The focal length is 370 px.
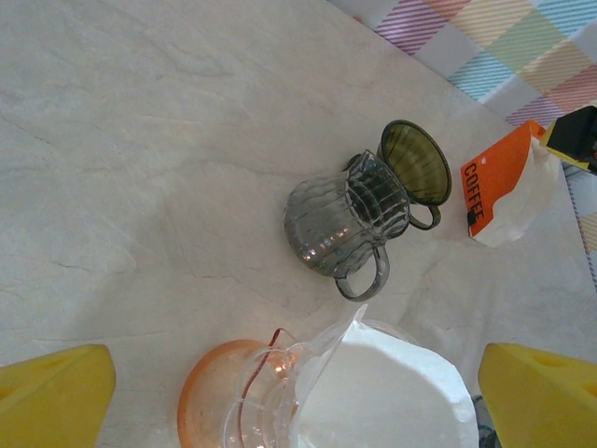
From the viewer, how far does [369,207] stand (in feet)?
1.312

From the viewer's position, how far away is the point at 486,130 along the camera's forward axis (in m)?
0.697

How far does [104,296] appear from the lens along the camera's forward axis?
0.276 metres

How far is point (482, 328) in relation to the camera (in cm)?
49.2

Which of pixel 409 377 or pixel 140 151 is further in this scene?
pixel 140 151

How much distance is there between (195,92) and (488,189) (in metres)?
0.420

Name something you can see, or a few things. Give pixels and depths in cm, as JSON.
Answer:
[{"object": "paper cone", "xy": [392, 393], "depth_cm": 19.3}]

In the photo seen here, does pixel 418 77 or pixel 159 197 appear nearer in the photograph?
pixel 159 197

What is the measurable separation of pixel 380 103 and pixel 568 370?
0.523 m

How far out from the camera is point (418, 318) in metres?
0.436

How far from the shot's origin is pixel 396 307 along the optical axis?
424mm

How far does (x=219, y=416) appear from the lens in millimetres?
288

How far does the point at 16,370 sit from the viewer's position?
75 millimetres

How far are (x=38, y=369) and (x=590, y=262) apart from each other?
0.986 metres

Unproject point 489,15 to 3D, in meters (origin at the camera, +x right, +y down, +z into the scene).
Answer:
(0.309, -0.331, 0.571)

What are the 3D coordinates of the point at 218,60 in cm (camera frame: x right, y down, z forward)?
(-8.4, -18.7, 41.3)

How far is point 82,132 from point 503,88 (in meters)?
0.716
